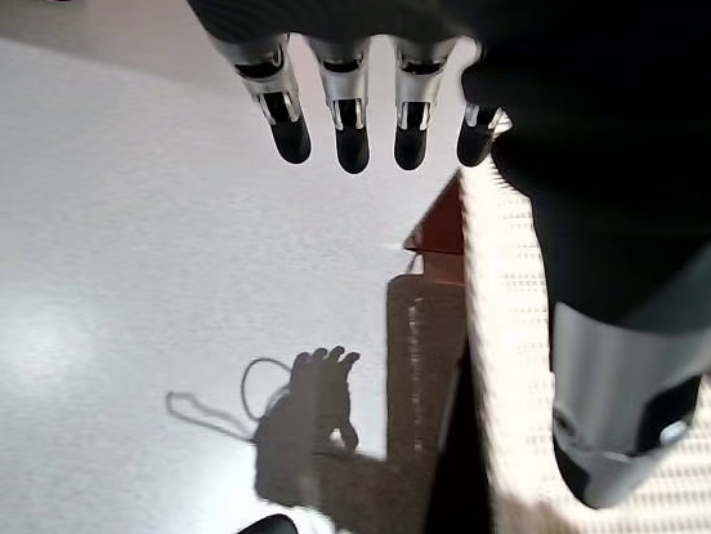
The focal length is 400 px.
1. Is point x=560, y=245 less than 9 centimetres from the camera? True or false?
True
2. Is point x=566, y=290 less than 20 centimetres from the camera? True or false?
True
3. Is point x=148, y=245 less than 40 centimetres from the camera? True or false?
False
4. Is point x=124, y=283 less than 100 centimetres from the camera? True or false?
True
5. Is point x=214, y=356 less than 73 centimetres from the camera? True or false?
True
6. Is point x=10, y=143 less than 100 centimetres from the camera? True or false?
True
